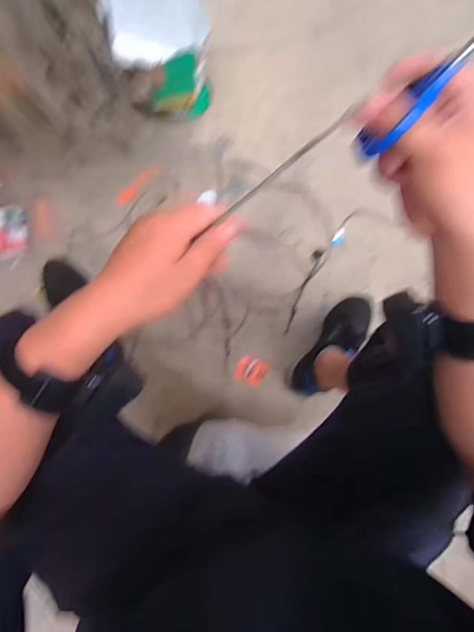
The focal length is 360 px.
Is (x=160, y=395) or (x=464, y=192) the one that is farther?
(x=160, y=395)

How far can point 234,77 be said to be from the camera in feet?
2.84

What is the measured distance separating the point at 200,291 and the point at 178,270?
0.57 meters

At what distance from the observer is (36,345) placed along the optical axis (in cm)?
25.2

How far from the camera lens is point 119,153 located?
0.81m

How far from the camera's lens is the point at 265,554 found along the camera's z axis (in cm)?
39.3

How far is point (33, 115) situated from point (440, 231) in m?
0.42

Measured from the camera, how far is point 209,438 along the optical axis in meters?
0.65

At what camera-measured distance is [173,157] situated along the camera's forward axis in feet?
2.76

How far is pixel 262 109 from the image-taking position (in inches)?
34.76

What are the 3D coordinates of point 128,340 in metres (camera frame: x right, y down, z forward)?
(-0.246, 0.053, 0.807)

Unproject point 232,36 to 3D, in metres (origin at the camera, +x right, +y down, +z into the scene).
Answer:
(-0.012, -0.673, 0.845)

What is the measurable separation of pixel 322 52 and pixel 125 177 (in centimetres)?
56.0

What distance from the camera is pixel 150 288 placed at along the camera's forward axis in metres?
0.27

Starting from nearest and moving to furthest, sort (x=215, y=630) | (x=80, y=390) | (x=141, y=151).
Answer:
(x=80, y=390) < (x=215, y=630) < (x=141, y=151)

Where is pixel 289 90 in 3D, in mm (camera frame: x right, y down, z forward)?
(129, -559, 876)

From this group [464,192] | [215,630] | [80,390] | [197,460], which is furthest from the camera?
[197,460]

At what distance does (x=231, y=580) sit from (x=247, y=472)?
239 mm

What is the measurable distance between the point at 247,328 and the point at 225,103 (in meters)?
0.55

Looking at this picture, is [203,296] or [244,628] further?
[203,296]

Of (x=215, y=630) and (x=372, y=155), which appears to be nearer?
(x=372, y=155)

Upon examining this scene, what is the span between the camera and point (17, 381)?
253 mm

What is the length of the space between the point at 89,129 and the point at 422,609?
611 millimetres
